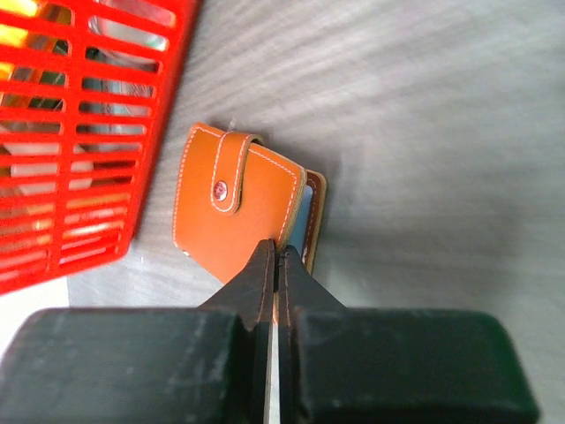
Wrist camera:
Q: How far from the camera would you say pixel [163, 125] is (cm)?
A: Estimated at 24.3 cm.
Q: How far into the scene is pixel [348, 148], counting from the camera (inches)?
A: Approximately 5.6 in.
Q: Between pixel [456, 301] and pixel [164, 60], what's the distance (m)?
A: Around 0.198 m, point to point.
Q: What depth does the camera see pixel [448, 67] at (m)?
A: Looks like 0.111 m.
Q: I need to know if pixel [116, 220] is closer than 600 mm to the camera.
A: Yes.
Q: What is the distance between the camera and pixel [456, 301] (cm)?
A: I'd say 11.5 cm.
